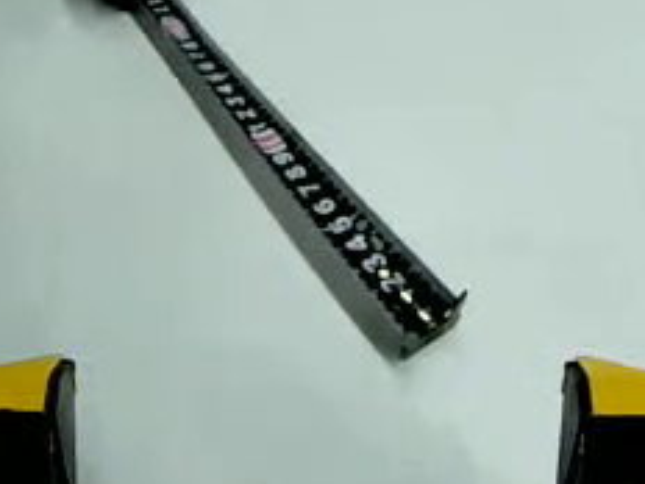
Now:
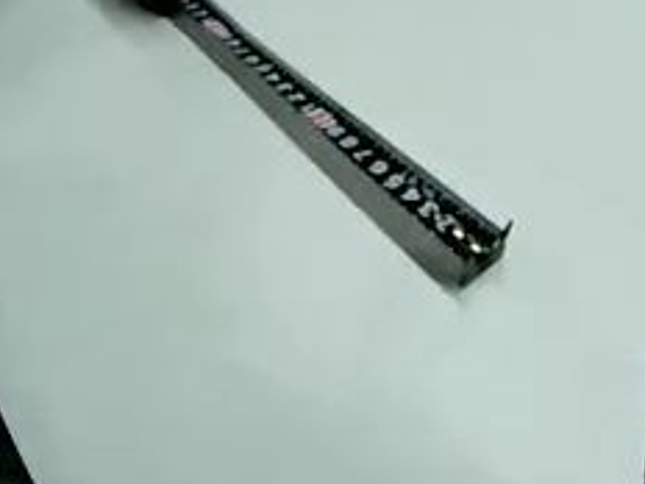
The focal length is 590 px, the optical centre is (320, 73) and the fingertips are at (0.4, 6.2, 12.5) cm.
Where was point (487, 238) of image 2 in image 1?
[439, 305]
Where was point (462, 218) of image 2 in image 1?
[413, 278]
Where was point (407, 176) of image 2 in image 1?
[356, 220]
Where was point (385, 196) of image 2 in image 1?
[326, 243]
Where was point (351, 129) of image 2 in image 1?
[301, 156]
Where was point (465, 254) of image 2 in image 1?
[409, 323]
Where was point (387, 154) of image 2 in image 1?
[337, 191]
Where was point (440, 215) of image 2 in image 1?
[387, 272]
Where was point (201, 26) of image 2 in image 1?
[160, 24]
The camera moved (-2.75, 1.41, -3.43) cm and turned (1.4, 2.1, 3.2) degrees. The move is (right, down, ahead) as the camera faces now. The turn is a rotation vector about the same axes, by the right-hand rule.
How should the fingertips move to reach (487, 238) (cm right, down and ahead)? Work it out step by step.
Match in image 1: (439, 305)
Lens distortion: noticeable, but triangulation still works here
With the camera's turn undone = (439, 305) rotated by (-1.4, -2.1, -3.2) degrees = (431, 314)
Parallax in y = 314 - 238 = 76 px
Pixels from centre = 314 - 73 = 241 px
Depth = (focal length * move down - pixels from centre * move ahead) / parallax = (590 * 1.41 - 241 * (-3.43)) / 76 = (831.9 - (-826.63)) / 76 = 1658.53 / 76 = 21.8 cm
Right of the camera ~ 6.6 cm
Down from the camera ~ 6.5 cm
Offset = (right, down, depth) - fingertips = (6.6, 6.5, 21.8) - (0.4, 6.2, 12.5) = (6.2, 0.3, 9.3) cm
Is that point where the fingertips would close? no
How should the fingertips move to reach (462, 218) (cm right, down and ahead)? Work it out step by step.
Match in image 1: (413, 278)
Lens distortion: small
With the camera's turn undone = (413, 278) rotated by (-1.4, -2.1, -3.2) degrees = (403, 288)
Parallax in y = 288 - 218 = 70 px
Pixels from centre = 288 - 73 = 215 px
Depth = (focal length * move down - pixels from centre * move ahead) / parallax = (590 * 1.41 - 215 * (-3.43)) / 70 = (831.9 - (-737.45)) / 70 = 1569.35 / 70 = 22.4 cm
Right of the camera ~ 5.7 cm
Down from the camera ~ 5.7 cm
Offset = (right, down, depth) - fingertips = (5.7, 5.7, 22.4) - (0.4, 6.2, 12.5) = (5.3, -0.5, 9.9) cm
Is that point where the fingertips would close? no
